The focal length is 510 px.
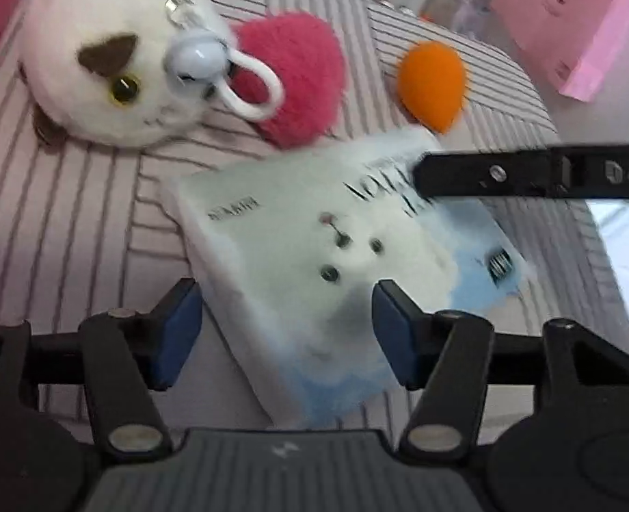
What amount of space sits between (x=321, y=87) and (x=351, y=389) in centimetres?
11.7

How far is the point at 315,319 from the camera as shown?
0.16m

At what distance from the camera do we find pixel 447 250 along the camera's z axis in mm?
194

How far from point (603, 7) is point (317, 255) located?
2.483 feet

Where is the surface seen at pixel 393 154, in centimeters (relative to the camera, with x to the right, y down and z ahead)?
(3.3, -4.1, 20.6)

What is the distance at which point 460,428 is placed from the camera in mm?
66

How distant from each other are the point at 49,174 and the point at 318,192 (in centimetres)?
9.6

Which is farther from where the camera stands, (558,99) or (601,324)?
(558,99)

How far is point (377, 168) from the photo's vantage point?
19.7 cm

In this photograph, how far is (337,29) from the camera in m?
0.27

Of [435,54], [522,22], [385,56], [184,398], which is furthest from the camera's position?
[522,22]

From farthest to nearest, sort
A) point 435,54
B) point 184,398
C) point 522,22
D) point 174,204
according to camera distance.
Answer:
point 522,22 → point 435,54 → point 174,204 → point 184,398

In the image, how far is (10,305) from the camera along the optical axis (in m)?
0.14

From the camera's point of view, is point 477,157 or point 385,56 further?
point 385,56

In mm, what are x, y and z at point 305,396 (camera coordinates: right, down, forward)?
(-2, 42, 148)

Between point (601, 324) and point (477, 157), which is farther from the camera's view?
point (601, 324)

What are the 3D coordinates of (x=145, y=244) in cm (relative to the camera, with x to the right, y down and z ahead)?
(-5.6, -0.3, 16.4)

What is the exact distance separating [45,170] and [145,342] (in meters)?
0.10

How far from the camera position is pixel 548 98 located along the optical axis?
844 millimetres

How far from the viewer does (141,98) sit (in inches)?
5.66

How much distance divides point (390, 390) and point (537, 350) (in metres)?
0.09

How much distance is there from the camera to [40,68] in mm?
135

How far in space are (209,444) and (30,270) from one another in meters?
0.11
